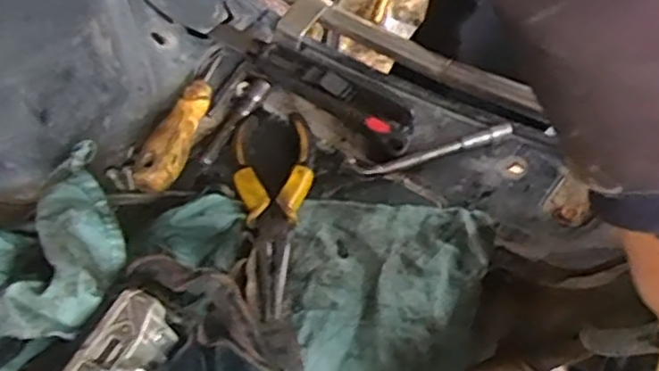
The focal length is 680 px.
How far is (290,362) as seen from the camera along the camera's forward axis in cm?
35.6

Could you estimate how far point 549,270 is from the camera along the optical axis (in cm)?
37.9

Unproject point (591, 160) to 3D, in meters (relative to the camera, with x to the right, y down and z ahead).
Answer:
(0.081, -0.008, 0.210)

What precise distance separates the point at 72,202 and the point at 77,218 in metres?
0.014

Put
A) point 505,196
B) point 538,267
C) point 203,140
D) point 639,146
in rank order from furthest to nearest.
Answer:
point 203,140 > point 505,196 > point 538,267 > point 639,146

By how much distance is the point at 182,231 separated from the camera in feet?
1.360

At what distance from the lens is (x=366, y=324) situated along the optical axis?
37.4 centimetres

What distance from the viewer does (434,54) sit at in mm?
515

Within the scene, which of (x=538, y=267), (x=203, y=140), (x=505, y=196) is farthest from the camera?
(x=203, y=140)

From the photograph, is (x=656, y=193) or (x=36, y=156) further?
(x=36, y=156)

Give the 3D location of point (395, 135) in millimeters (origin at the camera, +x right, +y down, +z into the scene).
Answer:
(44, -34, 455)

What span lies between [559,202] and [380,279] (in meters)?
0.123

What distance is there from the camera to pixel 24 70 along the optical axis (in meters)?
0.407

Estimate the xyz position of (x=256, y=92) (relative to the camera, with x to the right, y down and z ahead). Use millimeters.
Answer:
(-53, -68, 495)

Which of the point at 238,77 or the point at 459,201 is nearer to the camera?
the point at 459,201

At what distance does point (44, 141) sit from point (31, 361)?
0.479 ft

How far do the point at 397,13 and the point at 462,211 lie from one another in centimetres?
68.5

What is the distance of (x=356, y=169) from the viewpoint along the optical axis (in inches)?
17.45

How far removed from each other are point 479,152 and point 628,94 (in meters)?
0.258

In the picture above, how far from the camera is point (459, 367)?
384mm

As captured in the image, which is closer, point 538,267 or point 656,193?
point 656,193

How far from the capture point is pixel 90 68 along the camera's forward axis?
443mm

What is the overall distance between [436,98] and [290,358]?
22.3cm
